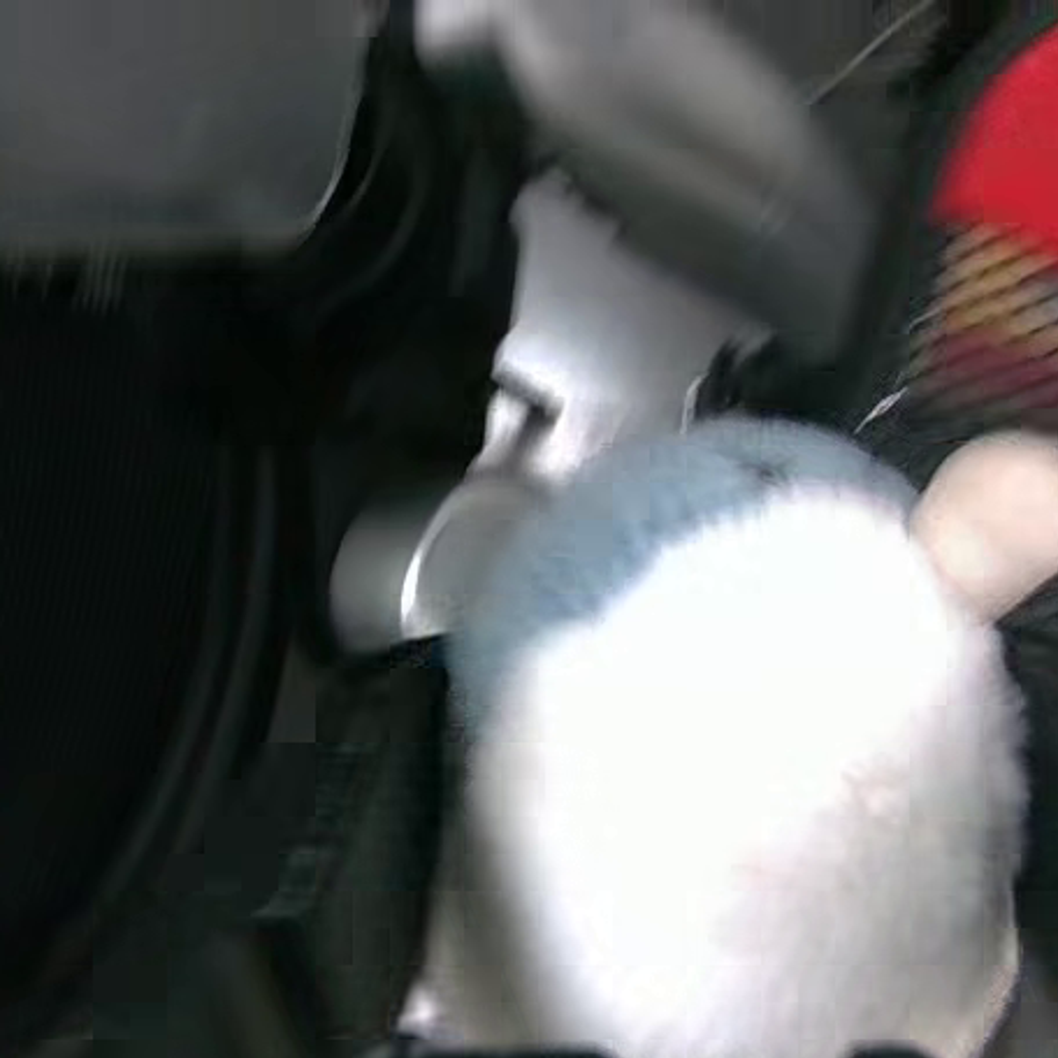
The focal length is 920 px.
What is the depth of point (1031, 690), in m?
0.086
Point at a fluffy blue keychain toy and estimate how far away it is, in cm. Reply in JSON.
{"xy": [734, 841], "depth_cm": 7.8}
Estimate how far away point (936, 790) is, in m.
0.080
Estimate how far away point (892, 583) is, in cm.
8.3
